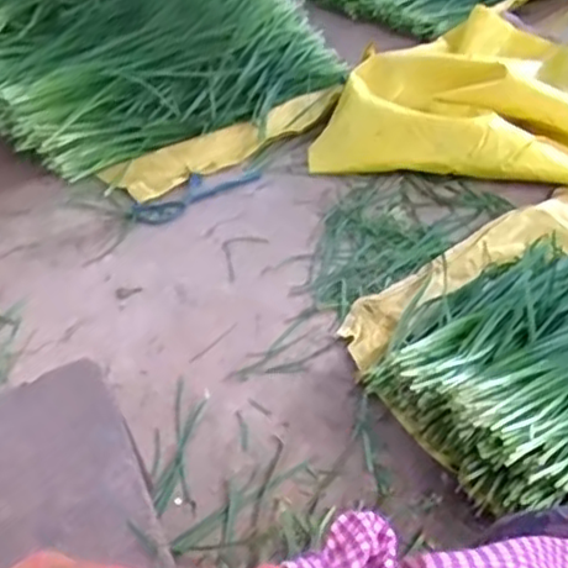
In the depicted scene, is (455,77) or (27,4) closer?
(455,77)

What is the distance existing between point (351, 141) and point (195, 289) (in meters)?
0.359

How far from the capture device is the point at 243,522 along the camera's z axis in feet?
2.684

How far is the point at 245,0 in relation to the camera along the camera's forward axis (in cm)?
147.9

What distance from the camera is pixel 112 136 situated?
4.452ft

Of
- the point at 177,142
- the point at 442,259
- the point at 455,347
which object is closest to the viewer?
the point at 455,347

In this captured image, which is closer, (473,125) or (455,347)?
(455,347)

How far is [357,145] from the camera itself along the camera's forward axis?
4.148ft

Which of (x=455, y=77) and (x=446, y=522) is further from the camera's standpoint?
(x=455, y=77)

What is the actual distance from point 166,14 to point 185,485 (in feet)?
2.977

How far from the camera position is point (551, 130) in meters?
1.254

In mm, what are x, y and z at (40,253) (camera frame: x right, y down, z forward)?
(-362, -45, 1215)

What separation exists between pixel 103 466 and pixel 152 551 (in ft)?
0.281

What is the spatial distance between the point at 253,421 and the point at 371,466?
0.151 meters

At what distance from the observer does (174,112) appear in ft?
4.484

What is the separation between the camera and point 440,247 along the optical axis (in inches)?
44.37

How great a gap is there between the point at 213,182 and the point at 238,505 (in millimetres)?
616

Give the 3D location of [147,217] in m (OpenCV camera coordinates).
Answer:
(-0.211, -0.103, 1.255)

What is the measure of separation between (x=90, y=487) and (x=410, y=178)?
79.8cm

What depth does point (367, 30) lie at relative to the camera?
5.481 ft

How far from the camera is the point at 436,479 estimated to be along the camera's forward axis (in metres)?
0.842

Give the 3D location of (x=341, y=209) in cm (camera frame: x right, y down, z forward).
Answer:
(8.9, -11.5, 121.4)

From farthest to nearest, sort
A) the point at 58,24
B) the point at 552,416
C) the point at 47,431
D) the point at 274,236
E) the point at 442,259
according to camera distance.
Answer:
the point at 58,24
the point at 274,236
the point at 442,259
the point at 552,416
the point at 47,431
